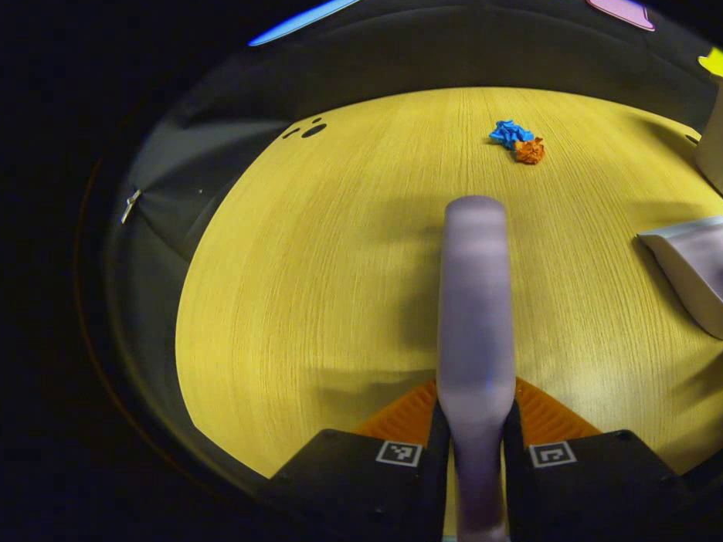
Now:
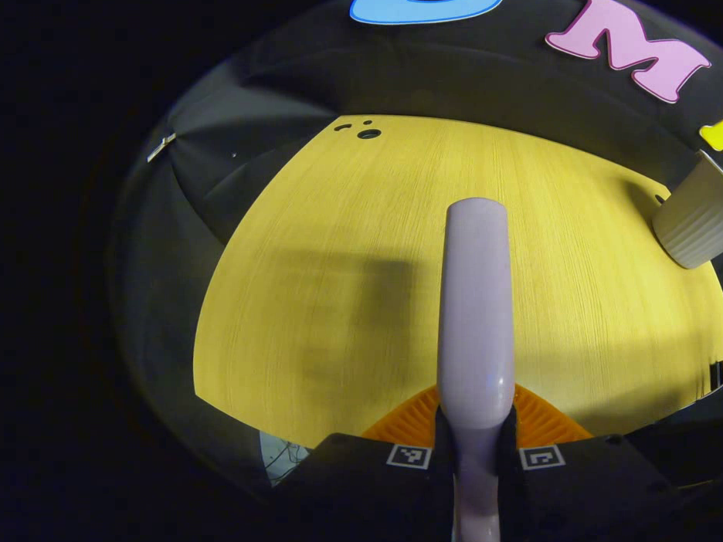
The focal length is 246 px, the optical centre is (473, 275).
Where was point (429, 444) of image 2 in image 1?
on the gripper
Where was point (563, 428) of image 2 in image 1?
on the gripper
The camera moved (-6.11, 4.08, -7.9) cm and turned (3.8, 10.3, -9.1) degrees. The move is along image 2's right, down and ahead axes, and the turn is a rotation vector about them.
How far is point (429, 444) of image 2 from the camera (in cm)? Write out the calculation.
Match in image 1: it moves with the camera, so can't triangulate
Depth by eye ≈ 7.5 cm
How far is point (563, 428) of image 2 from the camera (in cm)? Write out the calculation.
Match in image 1: it moves with the camera, so can't triangulate
Depth by eye ≈ 8.2 cm
